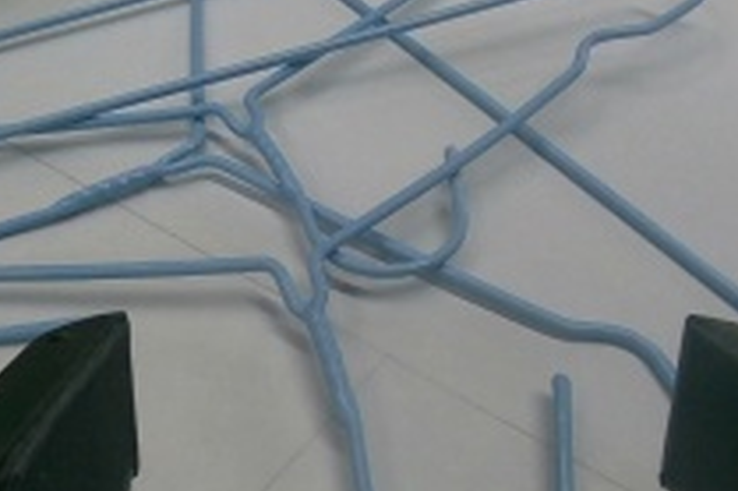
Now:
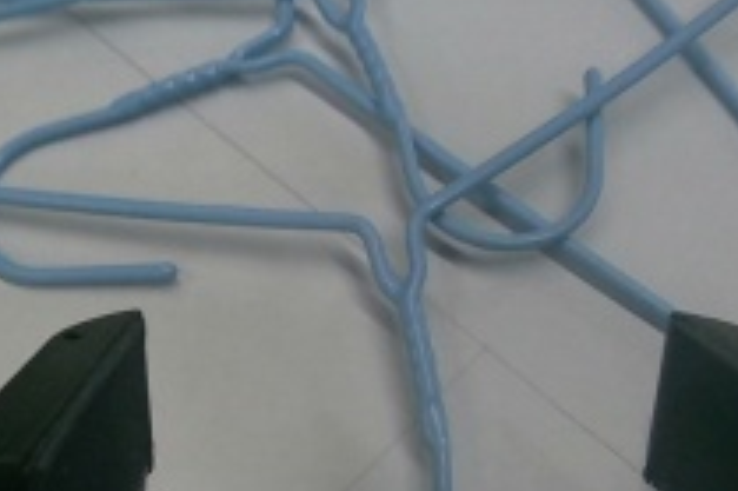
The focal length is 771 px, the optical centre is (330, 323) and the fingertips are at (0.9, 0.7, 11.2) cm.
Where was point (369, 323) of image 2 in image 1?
[283, 346]
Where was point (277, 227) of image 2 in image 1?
[200, 275]
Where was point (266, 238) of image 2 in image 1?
[191, 290]
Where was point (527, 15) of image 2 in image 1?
[395, 120]
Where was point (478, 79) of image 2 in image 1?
[360, 164]
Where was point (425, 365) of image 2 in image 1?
[333, 361]
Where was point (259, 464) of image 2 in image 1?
[193, 466]
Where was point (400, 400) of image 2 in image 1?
[316, 402]
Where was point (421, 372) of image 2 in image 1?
[330, 366]
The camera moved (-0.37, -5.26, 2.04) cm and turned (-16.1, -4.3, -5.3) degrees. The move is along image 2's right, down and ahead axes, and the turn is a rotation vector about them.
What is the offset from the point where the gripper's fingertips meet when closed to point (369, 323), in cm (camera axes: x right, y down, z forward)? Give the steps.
Match in image 1: (283, 346)
Lens distortion: small
With the camera's turn undone = (283, 346) rotated by (16.1, 4.3, 5.3) degrees = (349, 124)
Parallax in y = 124 - 323 = -199 px
Pixels from centre = 124 - 323 = -199 px
Depth = (focal length × move down - pixels from centre × move ahead) / parallax = (771 × (-5.26) - (-199) × 2.04) / (-199) = (-4055.46 - (-405.96)) / (-199) = -3649.5 / (-199) = 18.3 cm
Right of the camera = (x - centre x) × depth / focal length = (369 - 330) × 18.3 / 771 = 0.9 cm
Down from the camera = (y - centre y) × depth / focal length = (323 - 323) × 18.3 / 771 = 0.0 cm
From the fingertips = (right, down, depth) - fingertips = (0.9, 0.0, 18.3) - (0.9, 0.7, 11.2) = (0.0, -0.7, 7.1) cm
Between the fingers? no
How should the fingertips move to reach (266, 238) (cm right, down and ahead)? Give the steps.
Match in image 1: (191, 290)
Lens distortion: small
With the camera's turn undone = (191, 290) rotated by (16.1, 4.3, 5.3) degrees = (258, 55)
Parallax in y = 55 - 238 = -183 px
Pixels from centre = 55 - 323 = -268 px
Depth = (focal length × move down - pixels from centre × move ahead) / parallax = (771 × (-5.26) - (-268) × 2.04) / (-183) = (-4055.46 - (-546.72)) / (-183) = -3508.74 / (-183) = 19.2 cm
Right of the camera = (x - centre x) × depth / focal length = (266 - 330) × 19.2 / 771 = -1.6 cm
Down from the camera = (y - centre y) × depth / focal length = (238 - 323) × 19.2 / 771 = -2.1 cm
From the fingertips = (right, down, depth) - fingertips = (-1.6, -2.1, 19.2) - (0.9, 0.7, 11.2) = (-2.5, -2.8, 8.0) cm
Between the fingers? no
